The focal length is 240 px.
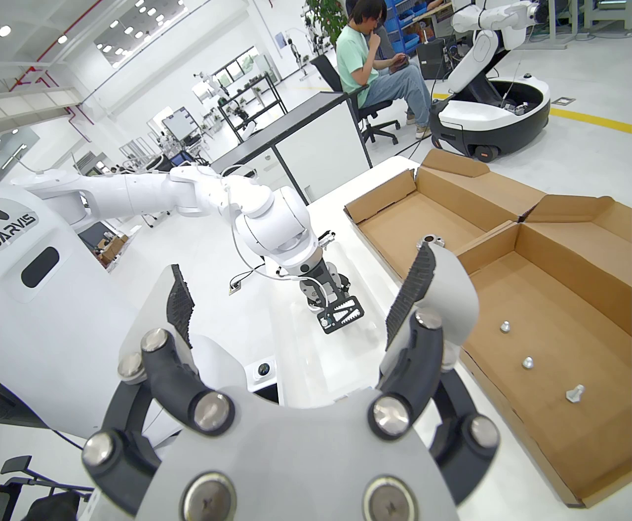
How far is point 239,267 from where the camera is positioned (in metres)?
2.137

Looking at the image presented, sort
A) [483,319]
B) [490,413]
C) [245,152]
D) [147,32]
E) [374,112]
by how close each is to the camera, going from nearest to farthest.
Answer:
[490,413], [483,319], [245,152], [374,112], [147,32]

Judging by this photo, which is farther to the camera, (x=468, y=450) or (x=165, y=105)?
(x=165, y=105)

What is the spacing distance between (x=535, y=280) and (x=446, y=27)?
13.399 feet

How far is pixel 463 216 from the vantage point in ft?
1.720

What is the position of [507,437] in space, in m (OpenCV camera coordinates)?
(0.258, 0.233, 0.268)

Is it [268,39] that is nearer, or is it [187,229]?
[187,229]

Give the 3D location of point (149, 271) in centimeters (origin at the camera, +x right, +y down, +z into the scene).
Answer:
(-202.9, 26.6, 313.7)

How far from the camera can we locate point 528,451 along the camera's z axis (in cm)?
24.7

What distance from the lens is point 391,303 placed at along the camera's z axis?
473 mm

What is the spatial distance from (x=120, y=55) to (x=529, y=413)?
279.09 inches

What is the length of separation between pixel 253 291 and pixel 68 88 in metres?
6.405

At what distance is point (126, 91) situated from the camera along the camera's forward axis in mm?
4765

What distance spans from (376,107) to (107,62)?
5736 millimetres

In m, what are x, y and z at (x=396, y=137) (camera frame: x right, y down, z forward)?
(0.915, -1.122, 2.288)

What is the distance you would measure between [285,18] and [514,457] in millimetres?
6339

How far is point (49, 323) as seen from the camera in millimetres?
292

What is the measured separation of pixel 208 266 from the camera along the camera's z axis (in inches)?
96.99

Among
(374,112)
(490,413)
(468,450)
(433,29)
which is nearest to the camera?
(468,450)

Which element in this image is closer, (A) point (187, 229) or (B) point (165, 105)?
(A) point (187, 229)

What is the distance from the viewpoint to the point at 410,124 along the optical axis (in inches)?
93.01

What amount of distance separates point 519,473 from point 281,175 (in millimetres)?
1082

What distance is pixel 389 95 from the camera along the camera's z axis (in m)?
2.042
